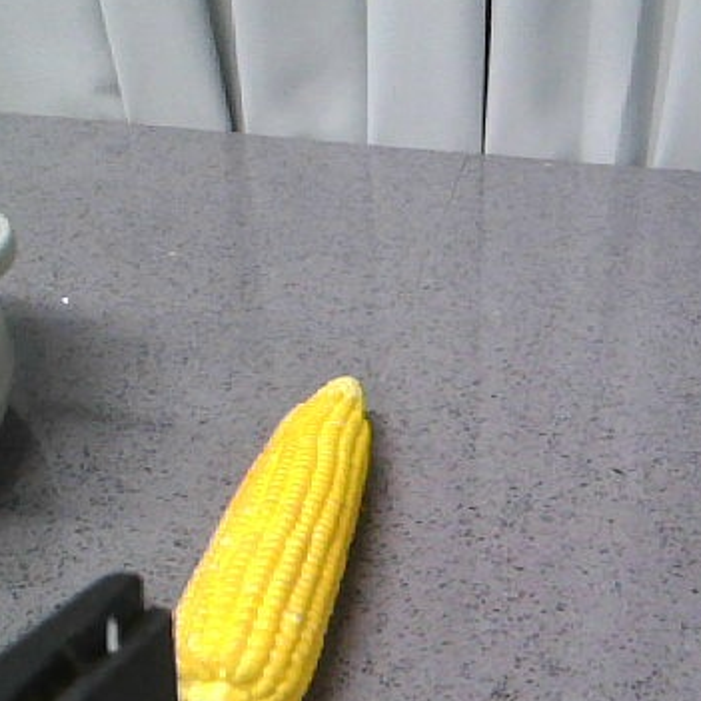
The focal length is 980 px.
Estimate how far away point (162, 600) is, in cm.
38.4
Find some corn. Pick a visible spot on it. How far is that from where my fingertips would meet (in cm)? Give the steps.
Where the fingertips would meet: pixel (494, 636), depth ≈ 11.7 cm
Corn: pixel (250, 618), depth ≈ 31.8 cm
Ahead = object depth − fingertip depth = 31.8 − 11.7 = 20.1 cm
Right of the fingertips ≈ -7.3 cm
Down from the fingertips ≈ 4.9 cm
Straight-line distance = √(ahead² + right² + down²) = √(20.1² + (-7.3)² + 4.9²) = 21.9 cm
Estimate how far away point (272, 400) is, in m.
0.493
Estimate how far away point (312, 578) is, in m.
0.343
